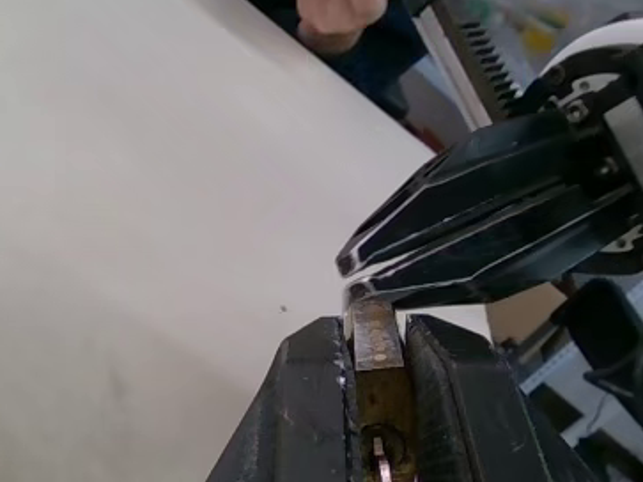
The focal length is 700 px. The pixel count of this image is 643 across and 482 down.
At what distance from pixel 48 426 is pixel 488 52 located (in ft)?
0.511

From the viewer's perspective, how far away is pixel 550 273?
14.0cm

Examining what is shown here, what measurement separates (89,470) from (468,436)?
150 millimetres

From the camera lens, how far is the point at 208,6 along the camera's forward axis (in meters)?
0.546

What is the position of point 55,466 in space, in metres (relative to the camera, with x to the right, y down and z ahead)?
(-0.071, 0.061, 0.182)

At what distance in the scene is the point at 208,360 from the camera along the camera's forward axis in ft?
0.827

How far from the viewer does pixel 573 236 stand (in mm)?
144

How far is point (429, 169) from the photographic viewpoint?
0.432ft

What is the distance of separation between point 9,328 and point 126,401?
0.134 ft

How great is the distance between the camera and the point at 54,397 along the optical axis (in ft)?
0.645

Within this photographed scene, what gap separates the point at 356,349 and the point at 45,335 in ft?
0.475

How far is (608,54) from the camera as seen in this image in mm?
163

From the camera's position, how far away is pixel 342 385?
0.247ft

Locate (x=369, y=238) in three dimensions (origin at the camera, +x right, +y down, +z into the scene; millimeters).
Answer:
(8, 0, 122)

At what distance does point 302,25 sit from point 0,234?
52.5 centimetres

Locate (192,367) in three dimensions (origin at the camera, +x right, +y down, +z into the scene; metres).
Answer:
(-0.046, 0.045, 0.244)

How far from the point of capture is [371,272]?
119 millimetres
